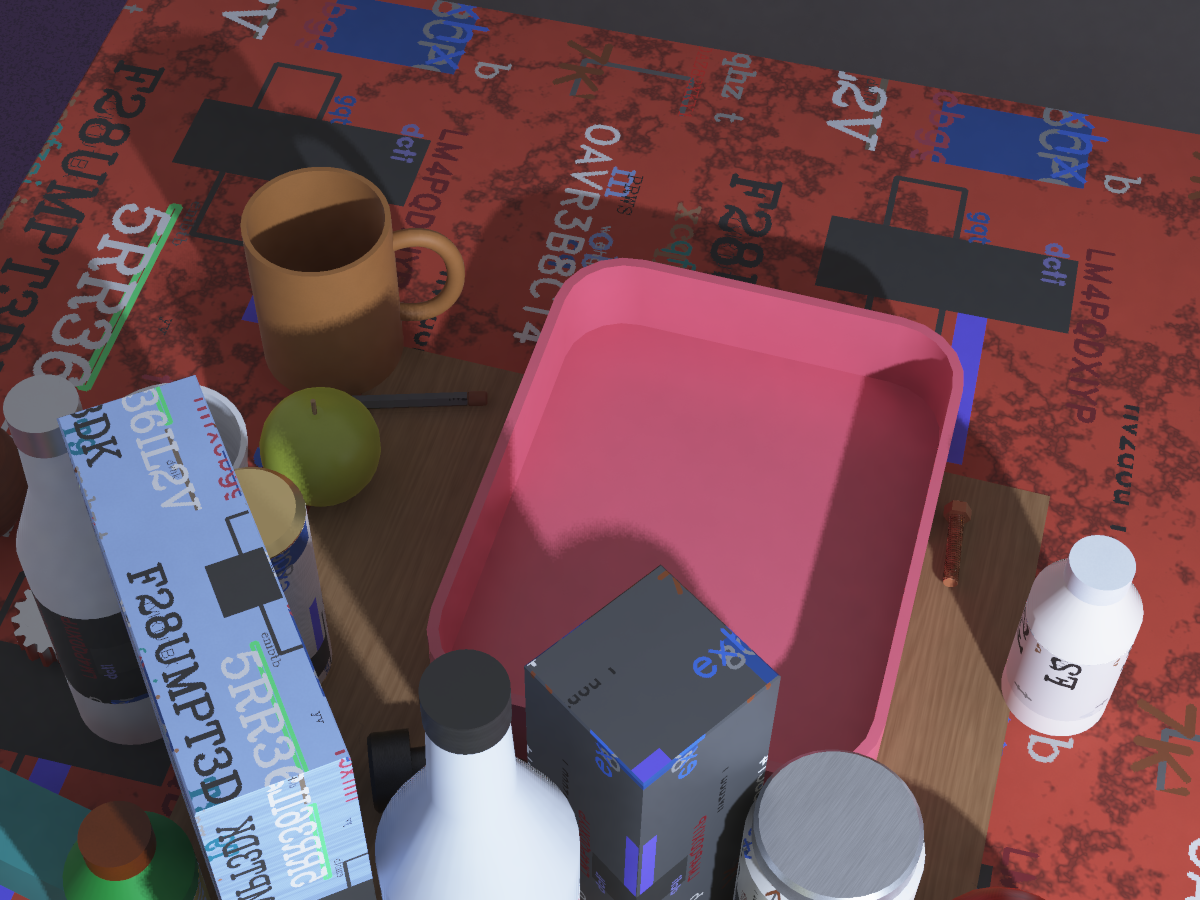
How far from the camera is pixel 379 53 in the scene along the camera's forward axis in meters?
1.277

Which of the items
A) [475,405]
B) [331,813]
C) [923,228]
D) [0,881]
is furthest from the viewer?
[923,228]

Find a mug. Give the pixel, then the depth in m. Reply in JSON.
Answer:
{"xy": [345, 303], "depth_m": 1.052}

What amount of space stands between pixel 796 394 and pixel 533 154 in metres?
0.238

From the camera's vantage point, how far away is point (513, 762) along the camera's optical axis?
2.278 ft

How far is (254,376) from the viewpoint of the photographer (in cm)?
112.1

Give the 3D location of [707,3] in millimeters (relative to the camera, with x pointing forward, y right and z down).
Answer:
(1255, 67, -276)

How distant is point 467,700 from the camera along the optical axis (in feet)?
2.156

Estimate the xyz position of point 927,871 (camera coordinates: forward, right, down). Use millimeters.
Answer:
(949, 153, 197)

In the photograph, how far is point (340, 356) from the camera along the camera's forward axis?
108.3cm

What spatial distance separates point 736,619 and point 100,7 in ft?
6.333

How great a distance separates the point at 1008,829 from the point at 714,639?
0.252 m

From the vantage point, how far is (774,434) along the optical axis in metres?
1.097

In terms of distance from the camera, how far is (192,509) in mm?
732

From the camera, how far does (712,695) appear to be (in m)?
0.774

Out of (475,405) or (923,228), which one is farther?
(923,228)

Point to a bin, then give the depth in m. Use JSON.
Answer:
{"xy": [715, 486], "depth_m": 1.076}

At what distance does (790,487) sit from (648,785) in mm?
348
